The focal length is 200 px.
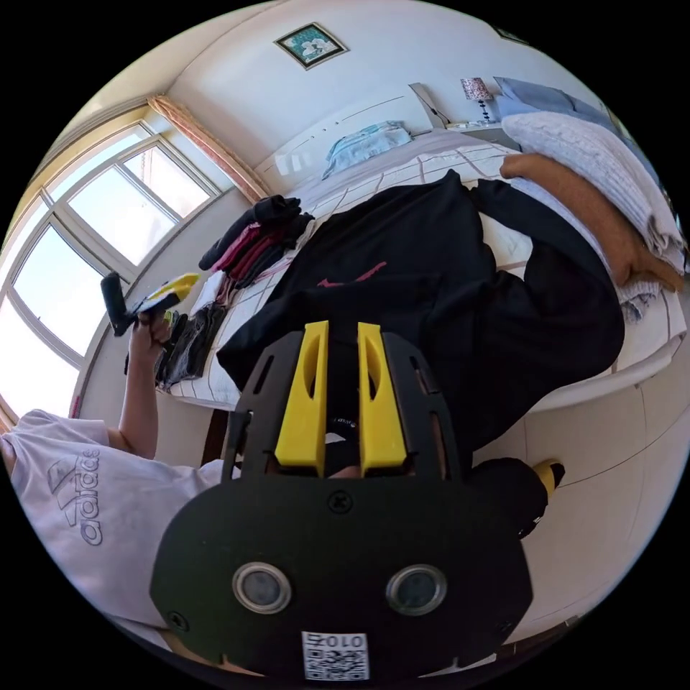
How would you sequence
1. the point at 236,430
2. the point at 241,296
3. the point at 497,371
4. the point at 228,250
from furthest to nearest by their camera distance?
the point at 241,296
the point at 228,250
the point at 497,371
the point at 236,430

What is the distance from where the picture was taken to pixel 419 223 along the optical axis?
1.195 feet

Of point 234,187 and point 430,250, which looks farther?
point 234,187

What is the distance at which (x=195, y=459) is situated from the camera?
116.5cm

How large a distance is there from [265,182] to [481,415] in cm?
277.6

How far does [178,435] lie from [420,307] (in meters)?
1.715

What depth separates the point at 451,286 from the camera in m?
0.262

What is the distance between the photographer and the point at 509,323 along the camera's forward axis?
0.193 meters

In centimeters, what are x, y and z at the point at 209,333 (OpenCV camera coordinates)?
(-53.1, -6.8, 67.3)

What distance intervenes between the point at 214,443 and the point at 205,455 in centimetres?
12.3

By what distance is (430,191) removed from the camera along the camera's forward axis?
389 millimetres

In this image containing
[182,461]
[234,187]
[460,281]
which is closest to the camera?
[460,281]

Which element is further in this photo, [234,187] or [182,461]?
[234,187]

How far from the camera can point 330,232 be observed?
1.751 feet

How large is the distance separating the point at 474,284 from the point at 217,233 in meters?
2.054

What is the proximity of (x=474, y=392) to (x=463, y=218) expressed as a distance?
0.321m

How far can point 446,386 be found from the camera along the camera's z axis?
8.91 inches

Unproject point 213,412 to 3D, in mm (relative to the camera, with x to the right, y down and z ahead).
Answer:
(-1063, 492, 1363)

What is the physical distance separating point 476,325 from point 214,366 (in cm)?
70.8

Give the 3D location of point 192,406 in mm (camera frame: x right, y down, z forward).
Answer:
(-1179, 420, 1237)

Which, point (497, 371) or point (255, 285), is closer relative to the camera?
point (497, 371)

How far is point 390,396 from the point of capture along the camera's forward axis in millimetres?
77

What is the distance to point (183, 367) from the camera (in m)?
0.602
